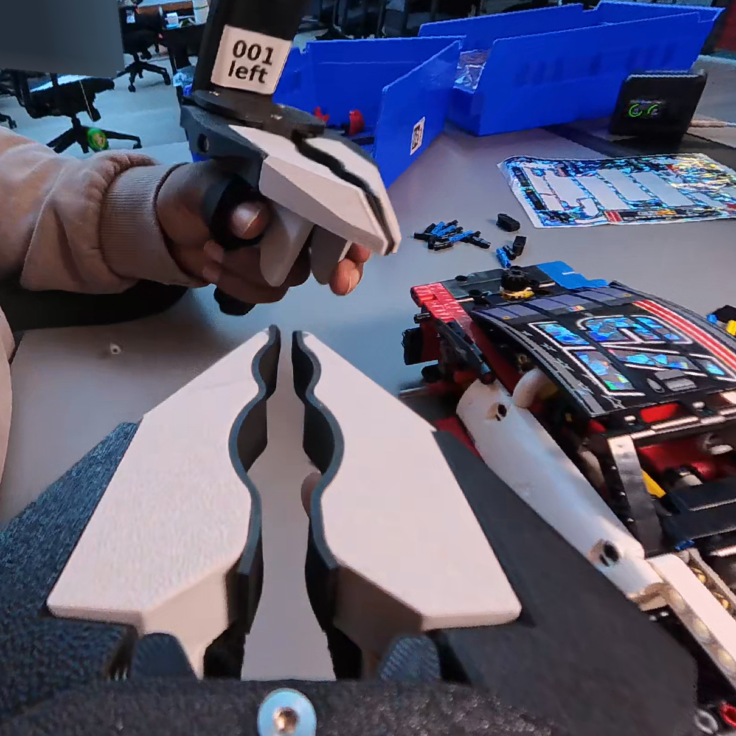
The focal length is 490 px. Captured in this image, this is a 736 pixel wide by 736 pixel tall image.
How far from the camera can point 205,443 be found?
0.087 m

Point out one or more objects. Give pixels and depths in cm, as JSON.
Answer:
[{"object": "small grey pin", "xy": [114, 350], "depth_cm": 30.6}, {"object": "sticker sheet", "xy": [635, 190], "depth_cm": 50.0}]

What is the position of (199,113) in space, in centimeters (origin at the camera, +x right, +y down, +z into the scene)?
(-8.3, -12.2, 22.6)

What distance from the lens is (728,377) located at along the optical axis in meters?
0.187

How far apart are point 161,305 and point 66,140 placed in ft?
9.765

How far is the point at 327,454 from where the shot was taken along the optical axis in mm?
102

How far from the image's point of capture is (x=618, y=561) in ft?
0.522

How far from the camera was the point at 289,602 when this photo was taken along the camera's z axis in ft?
0.610

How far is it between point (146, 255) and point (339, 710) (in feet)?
0.974

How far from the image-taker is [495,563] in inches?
2.88

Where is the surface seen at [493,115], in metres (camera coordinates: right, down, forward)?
(0.140, -0.305, 0.634)

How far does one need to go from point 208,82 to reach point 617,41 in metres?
0.555

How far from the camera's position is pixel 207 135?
0.684 feet

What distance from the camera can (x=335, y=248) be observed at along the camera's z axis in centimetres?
23.7
